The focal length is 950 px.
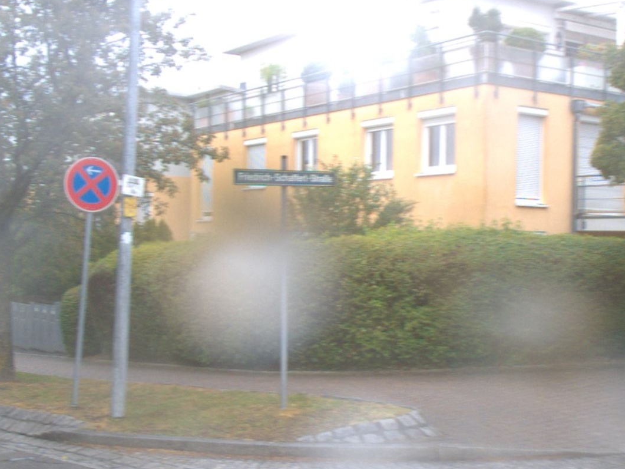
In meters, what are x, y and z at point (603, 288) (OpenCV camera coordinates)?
(4.57, 0.80, 14.71)

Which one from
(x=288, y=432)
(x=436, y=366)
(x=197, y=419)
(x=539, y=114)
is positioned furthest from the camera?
(x=539, y=114)

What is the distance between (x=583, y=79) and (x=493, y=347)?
10.3 m

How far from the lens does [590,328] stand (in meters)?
14.6

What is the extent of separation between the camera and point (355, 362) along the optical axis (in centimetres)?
1618

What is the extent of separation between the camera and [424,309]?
1495 cm

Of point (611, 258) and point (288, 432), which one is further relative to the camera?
point (611, 258)

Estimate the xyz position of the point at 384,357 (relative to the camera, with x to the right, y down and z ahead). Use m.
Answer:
(1.21, 1.98, 15.90)

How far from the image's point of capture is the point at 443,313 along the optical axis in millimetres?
14832

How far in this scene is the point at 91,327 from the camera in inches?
897

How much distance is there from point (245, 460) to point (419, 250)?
7.60 metres

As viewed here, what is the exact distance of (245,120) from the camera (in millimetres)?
30305

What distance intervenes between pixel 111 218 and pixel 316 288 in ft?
13.9

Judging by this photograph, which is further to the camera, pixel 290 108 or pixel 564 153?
pixel 290 108

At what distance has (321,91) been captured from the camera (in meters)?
27.3

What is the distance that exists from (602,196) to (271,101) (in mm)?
10597

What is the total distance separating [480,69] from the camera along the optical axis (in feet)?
70.1

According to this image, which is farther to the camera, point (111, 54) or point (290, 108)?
point (290, 108)

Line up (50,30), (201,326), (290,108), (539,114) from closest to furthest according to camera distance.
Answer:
(50,30)
(201,326)
(539,114)
(290,108)

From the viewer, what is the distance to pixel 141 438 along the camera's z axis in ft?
29.8

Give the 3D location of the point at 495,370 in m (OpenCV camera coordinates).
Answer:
(2.80, 1.99, 14.39)

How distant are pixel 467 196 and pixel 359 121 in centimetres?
469

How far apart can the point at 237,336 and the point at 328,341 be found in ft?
6.73
